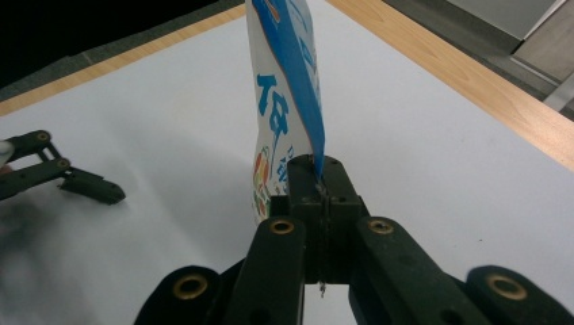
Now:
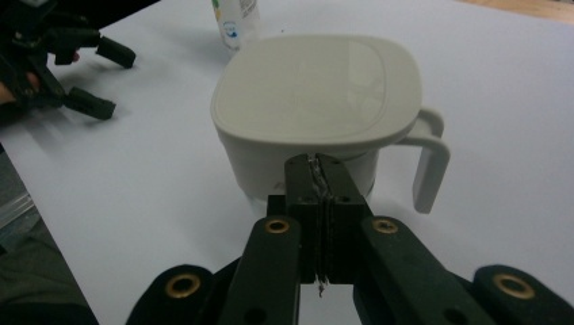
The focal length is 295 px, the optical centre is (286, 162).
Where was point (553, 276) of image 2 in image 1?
out of view
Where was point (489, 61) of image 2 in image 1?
out of view
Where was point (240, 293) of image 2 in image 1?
on the gripper
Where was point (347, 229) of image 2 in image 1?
on the gripper
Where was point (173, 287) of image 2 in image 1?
on the gripper
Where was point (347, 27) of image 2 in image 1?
[442, 204]
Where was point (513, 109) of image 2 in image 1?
out of view
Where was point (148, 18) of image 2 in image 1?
[151, 85]
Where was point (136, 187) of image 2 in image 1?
out of view
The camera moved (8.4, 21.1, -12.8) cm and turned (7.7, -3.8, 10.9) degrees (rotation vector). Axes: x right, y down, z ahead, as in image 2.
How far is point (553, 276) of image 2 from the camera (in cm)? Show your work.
Same point in image 1: out of view, so can't triangulate
Depth by eye ~ 17.3 cm
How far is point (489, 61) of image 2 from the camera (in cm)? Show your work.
Same point in image 1: out of view, so can't triangulate
Depth by eye ~ 29.9 cm
